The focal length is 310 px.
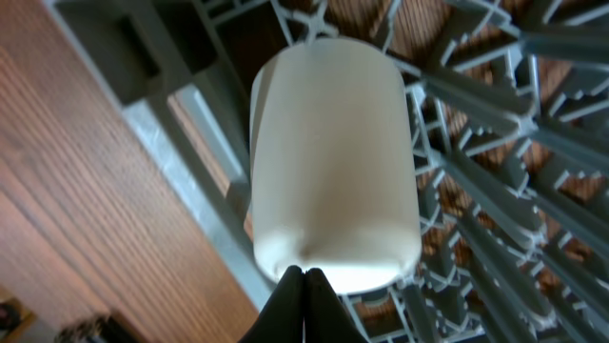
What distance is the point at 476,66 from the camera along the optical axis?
0.566 ft

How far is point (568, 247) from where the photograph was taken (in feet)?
0.743

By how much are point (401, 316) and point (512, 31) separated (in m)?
0.213

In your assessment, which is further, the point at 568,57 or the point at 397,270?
the point at 568,57

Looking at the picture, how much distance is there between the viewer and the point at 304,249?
0.095 meters

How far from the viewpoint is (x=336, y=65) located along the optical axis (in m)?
0.108

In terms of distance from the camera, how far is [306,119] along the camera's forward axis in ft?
0.341

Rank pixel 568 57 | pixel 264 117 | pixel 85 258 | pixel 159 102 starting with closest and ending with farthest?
pixel 159 102
pixel 264 117
pixel 568 57
pixel 85 258

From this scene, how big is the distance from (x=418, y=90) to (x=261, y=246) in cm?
12.2

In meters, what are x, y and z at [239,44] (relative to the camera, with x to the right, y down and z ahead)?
(-0.037, -0.071, 0.172)

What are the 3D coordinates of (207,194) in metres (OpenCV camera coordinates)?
(-0.032, 0.007, 0.102)

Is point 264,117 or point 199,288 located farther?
point 199,288

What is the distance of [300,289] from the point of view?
0.078 meters

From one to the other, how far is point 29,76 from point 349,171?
202 mm

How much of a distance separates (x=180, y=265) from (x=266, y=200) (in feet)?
0.579

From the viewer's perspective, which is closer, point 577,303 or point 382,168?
point 382,168

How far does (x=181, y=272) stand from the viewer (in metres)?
0.248

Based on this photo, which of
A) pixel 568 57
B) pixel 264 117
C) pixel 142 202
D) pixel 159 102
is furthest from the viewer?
pixel 142 202

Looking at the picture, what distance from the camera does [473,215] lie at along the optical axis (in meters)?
0.197

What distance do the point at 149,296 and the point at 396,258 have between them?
0.789ft

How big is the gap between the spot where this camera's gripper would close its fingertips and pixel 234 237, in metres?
0.029

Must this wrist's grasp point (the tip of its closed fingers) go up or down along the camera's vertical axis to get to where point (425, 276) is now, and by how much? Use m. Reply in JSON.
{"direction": "down", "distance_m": 0.039}

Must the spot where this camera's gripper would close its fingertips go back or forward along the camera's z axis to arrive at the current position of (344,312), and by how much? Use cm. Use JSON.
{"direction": "back", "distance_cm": 2.9}

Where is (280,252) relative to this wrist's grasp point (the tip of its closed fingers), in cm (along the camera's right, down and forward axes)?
(-0.7, -0.8, 0.4)

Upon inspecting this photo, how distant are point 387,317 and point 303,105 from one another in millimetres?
226

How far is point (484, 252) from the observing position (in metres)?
0.171

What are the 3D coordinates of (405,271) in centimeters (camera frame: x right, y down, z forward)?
(3.4, 3.3, 10.4)
